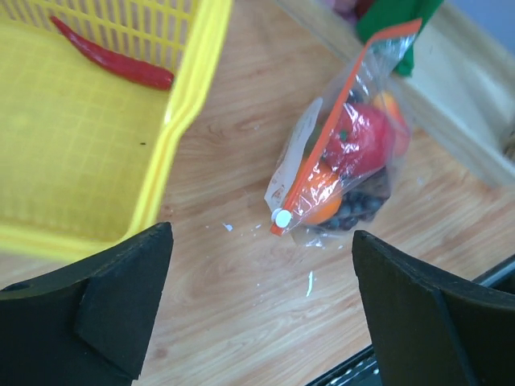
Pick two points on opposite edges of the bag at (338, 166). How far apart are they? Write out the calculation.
True size ~ 28.5 cm
Edges: (307, 244), (396, 26)
Apparent size = sqrt((396 - 307)**2 + (244 - 26)**2) = 235 px
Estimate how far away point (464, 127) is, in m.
0.509
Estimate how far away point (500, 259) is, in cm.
52.3
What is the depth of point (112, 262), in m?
0.095
